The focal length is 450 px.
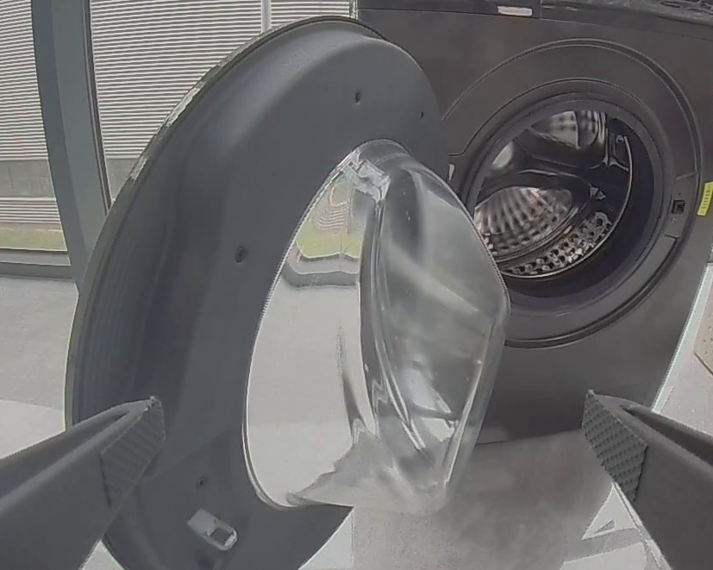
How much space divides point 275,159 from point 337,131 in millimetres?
59

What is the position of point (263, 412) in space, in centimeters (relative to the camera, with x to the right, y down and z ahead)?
(-5.1, 7.2, 25.0)

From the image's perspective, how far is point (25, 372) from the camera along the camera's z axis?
2.980 ft

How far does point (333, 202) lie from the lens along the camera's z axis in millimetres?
267

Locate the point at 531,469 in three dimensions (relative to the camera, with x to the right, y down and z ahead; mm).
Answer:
(302, 335, 757)

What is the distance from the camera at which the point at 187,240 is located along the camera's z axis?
0.182 metres

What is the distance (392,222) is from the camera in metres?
0.303

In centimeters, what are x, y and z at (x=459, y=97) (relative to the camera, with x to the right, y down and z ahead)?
(12.0, -21.5, 47.9)

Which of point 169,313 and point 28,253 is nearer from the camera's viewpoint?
point 169,313

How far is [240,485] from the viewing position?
0.253 m

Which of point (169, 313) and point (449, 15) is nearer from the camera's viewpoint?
point (169, 313)

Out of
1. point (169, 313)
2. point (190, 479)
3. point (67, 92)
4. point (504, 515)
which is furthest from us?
point (67, 92)

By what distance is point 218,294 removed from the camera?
0.645ft

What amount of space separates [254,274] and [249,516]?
0.521 feet

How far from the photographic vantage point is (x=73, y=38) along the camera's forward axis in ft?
2.941

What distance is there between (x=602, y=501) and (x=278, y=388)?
69.9 centimetres

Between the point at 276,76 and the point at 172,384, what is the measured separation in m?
0.150

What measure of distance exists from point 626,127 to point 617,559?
64.0 cm

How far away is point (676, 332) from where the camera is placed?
2.294ft

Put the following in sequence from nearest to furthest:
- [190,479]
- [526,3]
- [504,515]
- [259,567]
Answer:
[190,479] → [259,567] → [526,3] → [504,515]

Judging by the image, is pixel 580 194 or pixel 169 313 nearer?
pixel 169 313

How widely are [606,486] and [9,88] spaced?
1727 mm

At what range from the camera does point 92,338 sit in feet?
0.542
